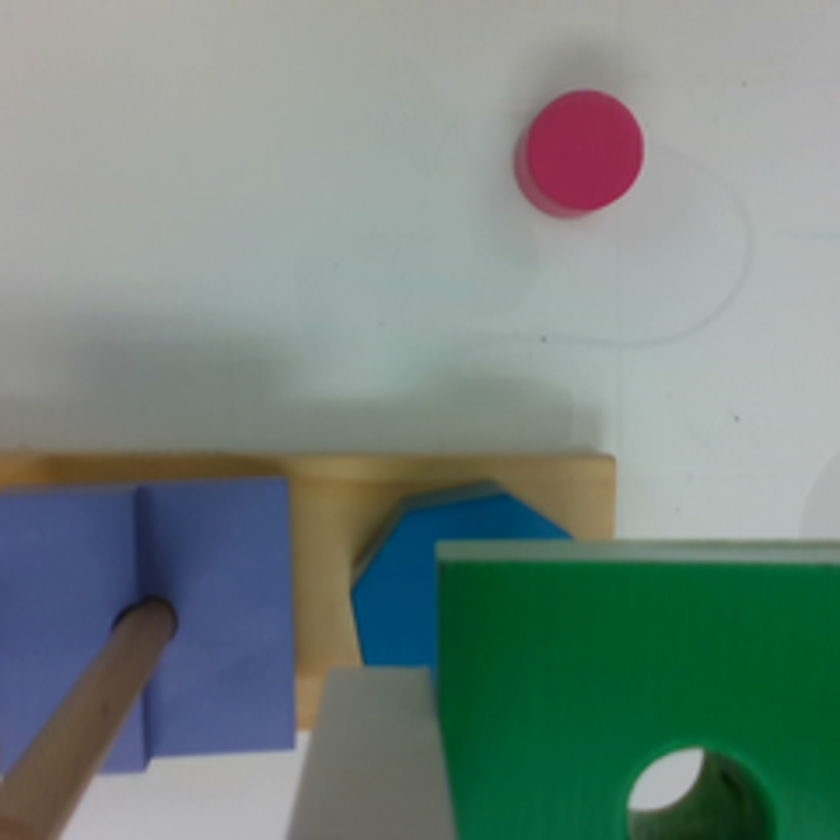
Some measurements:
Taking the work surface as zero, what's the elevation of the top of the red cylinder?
1.1 inches
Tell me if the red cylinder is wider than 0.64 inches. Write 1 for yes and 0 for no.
1
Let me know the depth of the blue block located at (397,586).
11.9 inches
